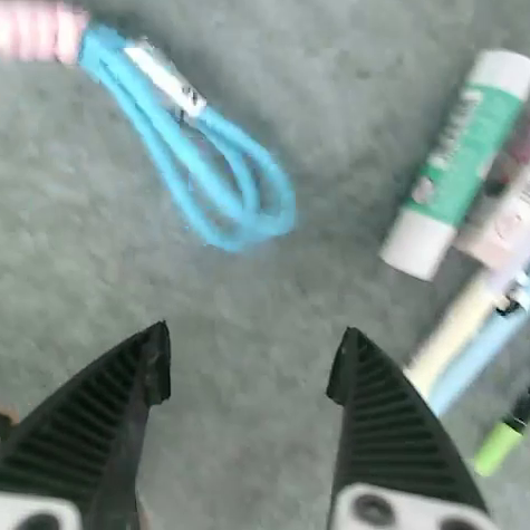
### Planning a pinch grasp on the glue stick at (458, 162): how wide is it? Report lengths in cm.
roughly 2.1 cm

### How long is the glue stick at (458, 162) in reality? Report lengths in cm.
around 8.3 cm

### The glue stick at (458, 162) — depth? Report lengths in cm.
Roughly 18.0 cm.

